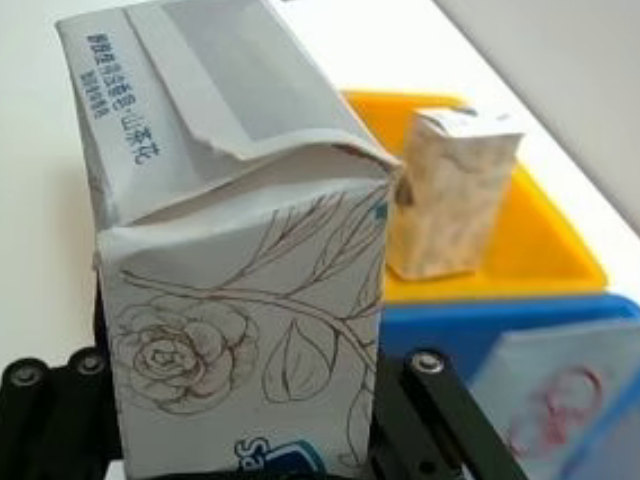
Which has the larger distance to the camera, the surface at <474, 111> or the surface at <235, 307>?
(A) the surface at <474, 111>
(B) the surface at <235, 307>
(A)
Which has the larger distance to the camera, the surface at <296, 208> or the surface at <456, 55>?
(A) the surface at <296, 208>
(B) the surface at <456, 55>
(B)
Camera-to-surface at <258, 363> range?
(A) 265 millimeters
(B) 127 millimeters
(C) 553 millimeters
(D) 1156 millimeters
(B)
the depth at the surface at <321, 255>?
(A) 118 millimeters
(B) 197 millimeters
(A)
How far is the surface at <127, 145> from me, looking through this camera?
(A) 485 millimeters
(B) 239 millimeters
(C) 118 millimeters
(D) 983 millimeters
(C)
